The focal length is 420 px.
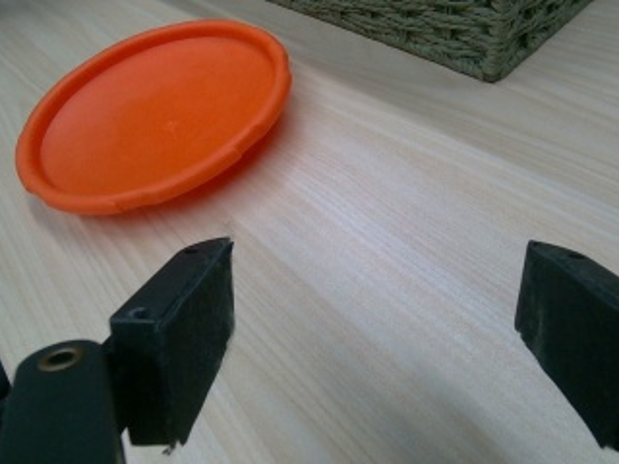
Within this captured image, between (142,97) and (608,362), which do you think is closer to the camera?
(608,362)

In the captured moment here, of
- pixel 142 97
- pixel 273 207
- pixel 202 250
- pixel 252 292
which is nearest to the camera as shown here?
pixel 202 250

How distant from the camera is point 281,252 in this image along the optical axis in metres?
0.179

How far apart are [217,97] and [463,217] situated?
15.5 cm

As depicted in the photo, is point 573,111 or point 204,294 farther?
point 573,111

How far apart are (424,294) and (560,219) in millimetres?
62

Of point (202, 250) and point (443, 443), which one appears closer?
point (202, 250)

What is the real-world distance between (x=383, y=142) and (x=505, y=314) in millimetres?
100

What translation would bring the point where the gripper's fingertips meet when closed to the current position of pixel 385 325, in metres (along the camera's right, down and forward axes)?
(0.012, 0.027, 0.038)

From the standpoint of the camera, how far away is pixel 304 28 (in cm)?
28.5

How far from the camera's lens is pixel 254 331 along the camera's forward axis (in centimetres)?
16.0

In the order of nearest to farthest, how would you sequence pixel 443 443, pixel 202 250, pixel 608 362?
1. pixel 608 362
2. pixel 202 250
3. pixel 443 443

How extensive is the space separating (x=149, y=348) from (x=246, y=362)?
9.2cm

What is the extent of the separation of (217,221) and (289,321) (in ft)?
0.212

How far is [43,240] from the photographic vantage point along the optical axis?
0.214 m

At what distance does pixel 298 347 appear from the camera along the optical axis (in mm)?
152

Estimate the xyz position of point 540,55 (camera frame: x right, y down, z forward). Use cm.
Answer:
(12.4, -9.5, 21.7)

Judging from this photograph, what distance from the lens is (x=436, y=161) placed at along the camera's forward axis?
7.45 inches

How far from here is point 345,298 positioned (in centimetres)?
15.9

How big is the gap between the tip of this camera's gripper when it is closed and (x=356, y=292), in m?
0.051

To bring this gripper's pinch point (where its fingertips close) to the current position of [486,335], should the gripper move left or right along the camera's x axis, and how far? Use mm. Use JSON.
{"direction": "right", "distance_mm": 45}

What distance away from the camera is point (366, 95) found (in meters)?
0.228

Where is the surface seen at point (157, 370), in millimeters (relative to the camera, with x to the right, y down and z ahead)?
(-24, 22, 67)

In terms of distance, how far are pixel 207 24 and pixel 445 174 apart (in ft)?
0.589

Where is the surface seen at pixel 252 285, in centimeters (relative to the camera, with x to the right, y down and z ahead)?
(-2.3, 2.2, 17.2)

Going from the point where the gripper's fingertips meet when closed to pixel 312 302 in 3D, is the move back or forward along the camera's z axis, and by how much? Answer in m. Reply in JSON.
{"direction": "forward", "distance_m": 0.049}

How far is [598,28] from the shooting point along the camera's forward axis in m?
0.220
